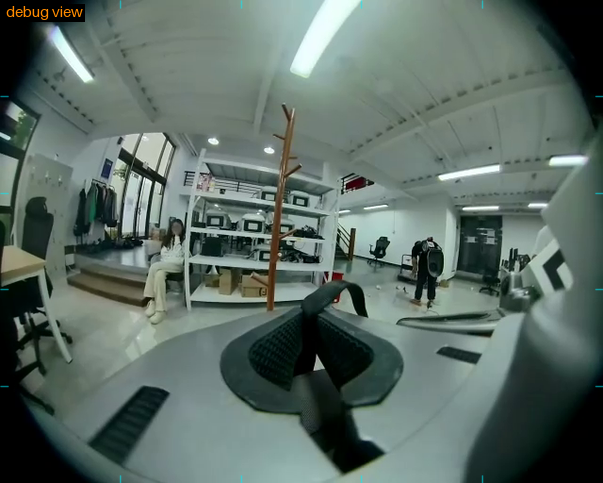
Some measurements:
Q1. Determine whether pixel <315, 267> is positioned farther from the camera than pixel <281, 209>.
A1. yes

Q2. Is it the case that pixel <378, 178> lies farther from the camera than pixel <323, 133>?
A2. yes

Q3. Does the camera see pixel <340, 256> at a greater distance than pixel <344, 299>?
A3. yes

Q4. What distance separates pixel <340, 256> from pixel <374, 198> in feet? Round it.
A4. 9 feet

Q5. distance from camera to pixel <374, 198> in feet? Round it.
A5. 16 feet

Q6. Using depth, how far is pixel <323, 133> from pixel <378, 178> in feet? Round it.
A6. 6 feet

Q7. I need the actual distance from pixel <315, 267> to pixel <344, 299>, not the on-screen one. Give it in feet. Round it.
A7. 3 feet

